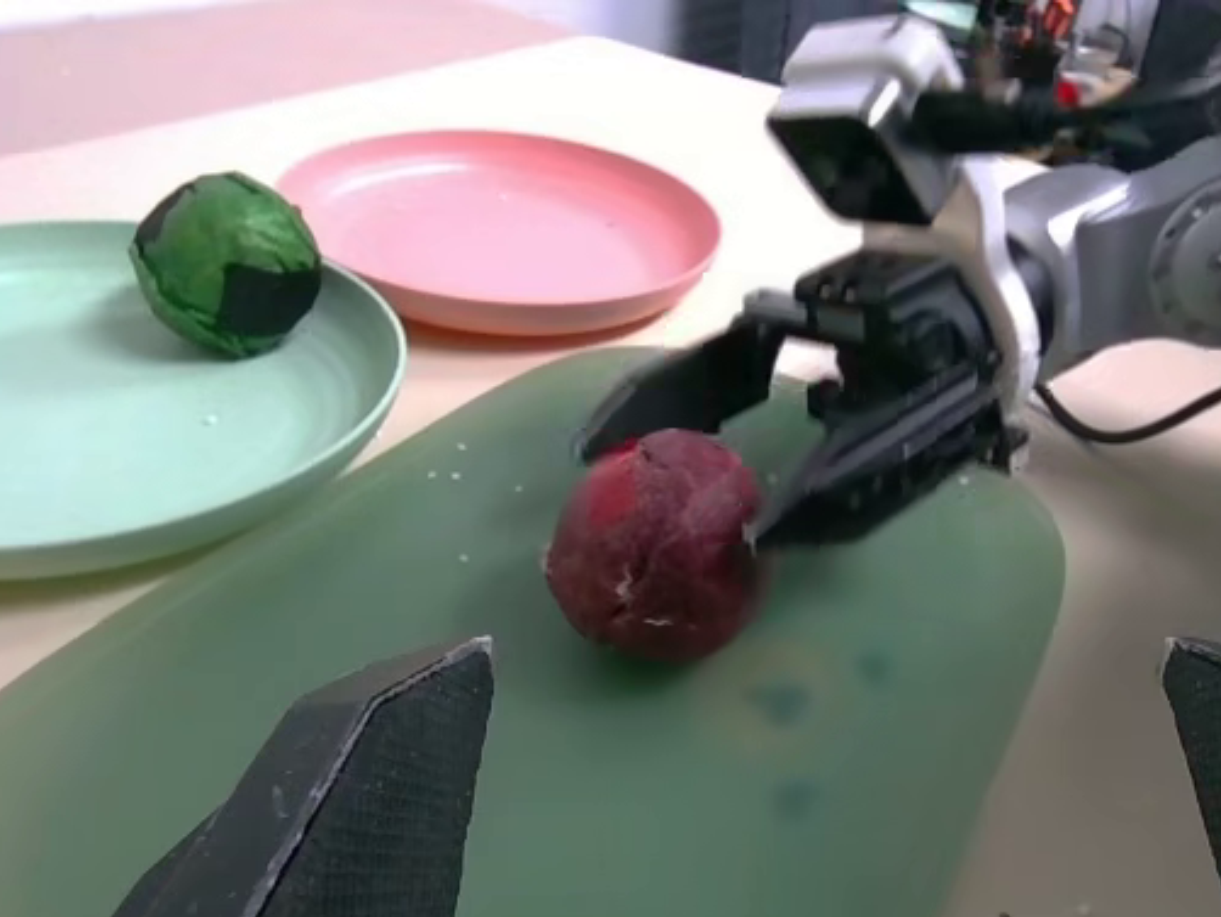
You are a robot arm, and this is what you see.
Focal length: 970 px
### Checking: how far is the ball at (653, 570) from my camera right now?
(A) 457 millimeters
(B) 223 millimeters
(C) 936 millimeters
B

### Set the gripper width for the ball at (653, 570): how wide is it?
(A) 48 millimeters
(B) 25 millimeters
A

